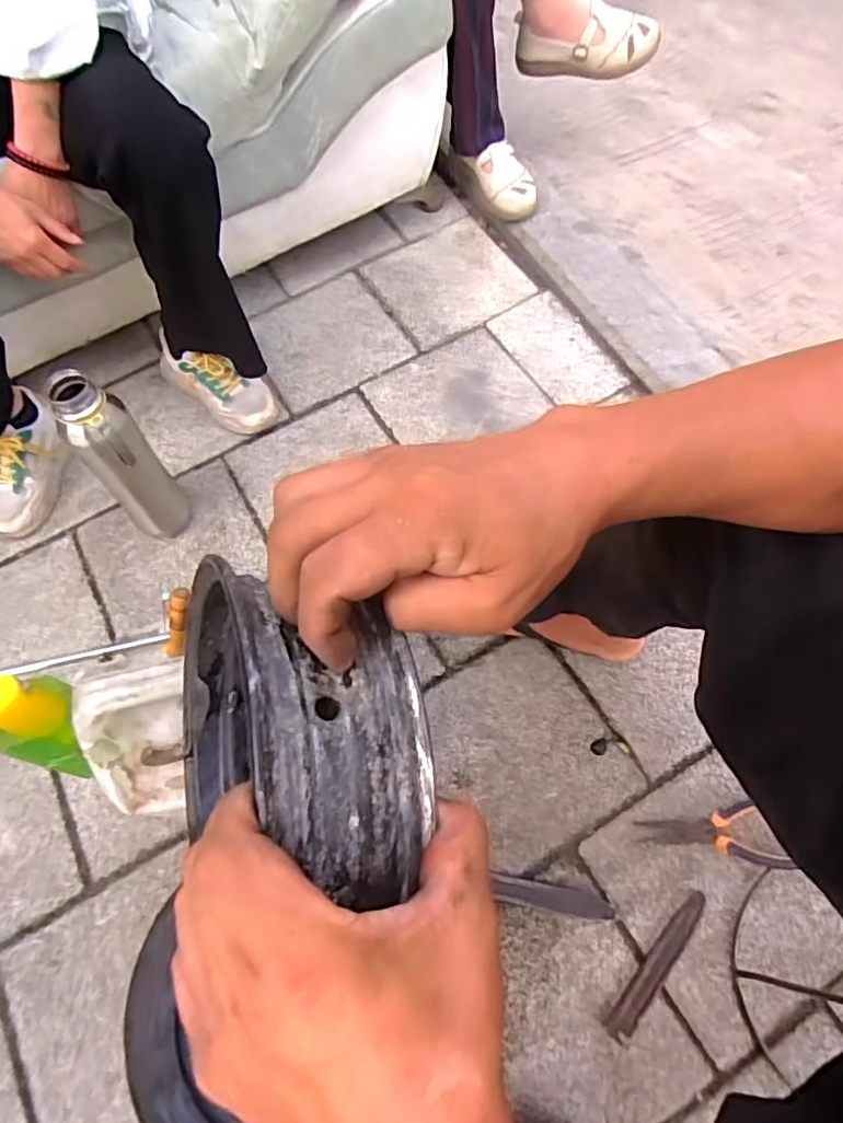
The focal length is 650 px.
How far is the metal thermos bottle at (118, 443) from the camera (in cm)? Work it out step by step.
Opposite edges: (59, 370), (174, 537)
True span ≈ 27.0 cm
Apparent span = √((174 - 59)² + (537 - 370)²) = 203 px
Depth = focal length × true span / apparent span = 650 × 27.0 / 203 = 86.5 cm
